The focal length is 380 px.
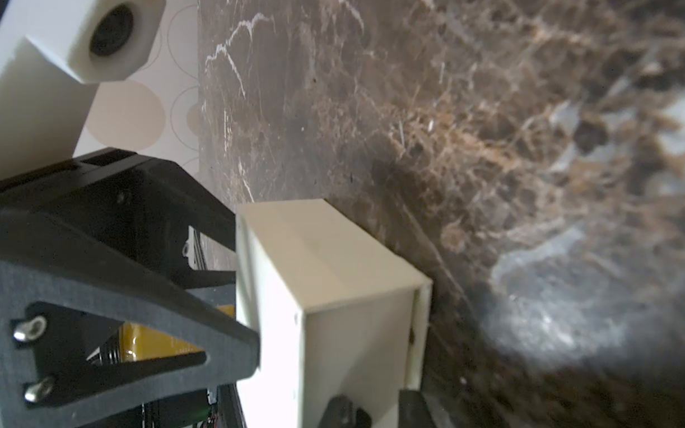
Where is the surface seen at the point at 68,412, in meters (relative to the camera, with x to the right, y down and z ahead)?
(-0.086, 0.058, 0.129)

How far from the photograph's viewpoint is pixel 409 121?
0.347ft

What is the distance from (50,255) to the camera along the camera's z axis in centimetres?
11.5

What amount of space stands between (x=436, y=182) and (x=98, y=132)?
636mm

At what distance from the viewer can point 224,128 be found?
14.80 inches

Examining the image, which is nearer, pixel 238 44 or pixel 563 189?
pixel 563 189

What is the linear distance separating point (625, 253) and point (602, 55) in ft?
0.099

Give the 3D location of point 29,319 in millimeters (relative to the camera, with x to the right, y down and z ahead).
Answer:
(-92, 29, 121)

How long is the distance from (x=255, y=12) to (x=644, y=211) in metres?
0.254

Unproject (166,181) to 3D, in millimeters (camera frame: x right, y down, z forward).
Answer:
(-76, -14, 171)

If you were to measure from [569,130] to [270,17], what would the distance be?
0.201 m

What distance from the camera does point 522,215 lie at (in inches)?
2.89

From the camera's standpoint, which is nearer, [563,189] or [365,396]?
[563,189]

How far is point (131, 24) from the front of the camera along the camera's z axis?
0.425 ft

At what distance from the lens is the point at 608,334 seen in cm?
6.0

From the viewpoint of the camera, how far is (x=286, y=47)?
7.74 inches

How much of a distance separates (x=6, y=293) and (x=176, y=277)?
78 mm

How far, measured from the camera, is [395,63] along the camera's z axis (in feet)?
0.360

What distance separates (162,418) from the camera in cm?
43.9

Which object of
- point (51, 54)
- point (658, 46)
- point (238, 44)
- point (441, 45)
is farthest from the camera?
point (238, 44)

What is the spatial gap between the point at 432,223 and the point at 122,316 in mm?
95

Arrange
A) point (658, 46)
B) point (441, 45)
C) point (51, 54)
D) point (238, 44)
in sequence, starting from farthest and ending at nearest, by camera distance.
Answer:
point (238, 44), point (51, 54), point (441, 45), point (658, 46)

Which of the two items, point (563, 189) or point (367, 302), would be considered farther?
point (367, 302)
